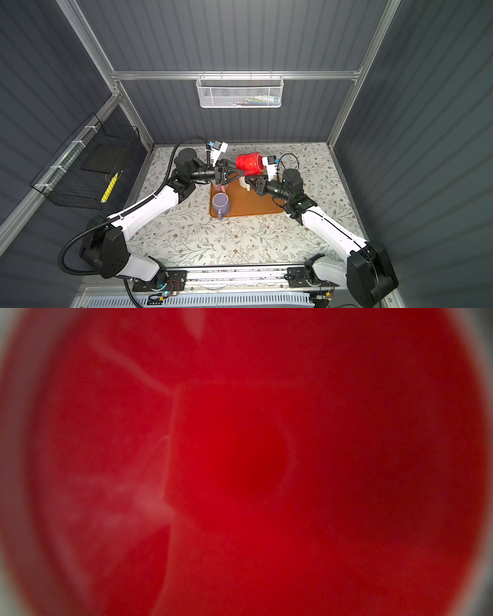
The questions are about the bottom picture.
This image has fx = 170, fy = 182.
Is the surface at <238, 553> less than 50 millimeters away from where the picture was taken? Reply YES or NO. NO
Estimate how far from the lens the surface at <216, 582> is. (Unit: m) roughly 0.089 meters
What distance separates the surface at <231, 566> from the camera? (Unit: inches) roughly 3.6 inches
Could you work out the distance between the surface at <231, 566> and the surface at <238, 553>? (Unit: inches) roughly 0.3 inches
